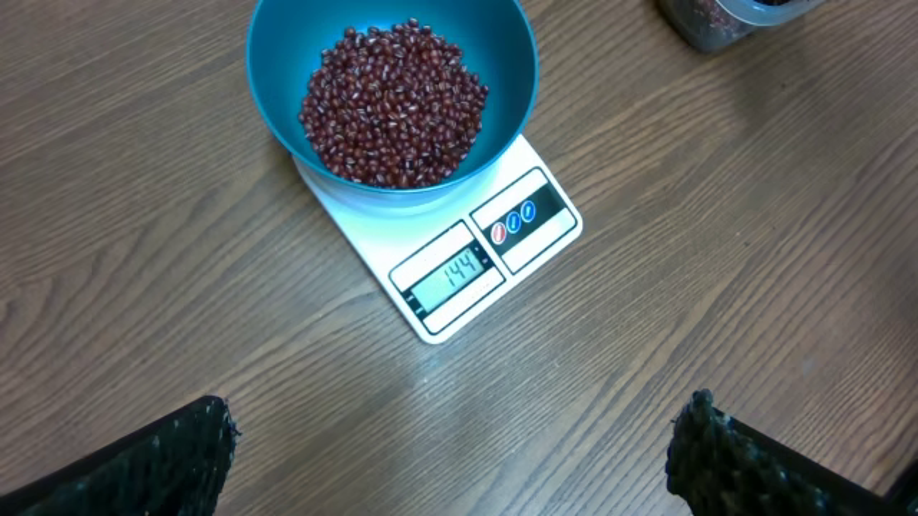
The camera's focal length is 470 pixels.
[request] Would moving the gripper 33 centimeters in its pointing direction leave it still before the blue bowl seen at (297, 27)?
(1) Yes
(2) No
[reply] 2
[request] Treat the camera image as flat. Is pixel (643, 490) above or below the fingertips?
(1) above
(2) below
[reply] 2
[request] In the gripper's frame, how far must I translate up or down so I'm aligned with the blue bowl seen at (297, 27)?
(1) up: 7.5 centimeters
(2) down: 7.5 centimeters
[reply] 1
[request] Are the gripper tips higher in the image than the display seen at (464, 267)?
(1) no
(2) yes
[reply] 1
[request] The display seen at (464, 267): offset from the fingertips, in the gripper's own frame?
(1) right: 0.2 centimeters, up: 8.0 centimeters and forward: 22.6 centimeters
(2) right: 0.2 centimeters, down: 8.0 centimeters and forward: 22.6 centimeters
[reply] 2
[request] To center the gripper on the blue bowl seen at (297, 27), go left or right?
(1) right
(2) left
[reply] 2
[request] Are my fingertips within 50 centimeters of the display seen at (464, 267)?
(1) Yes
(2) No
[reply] 1
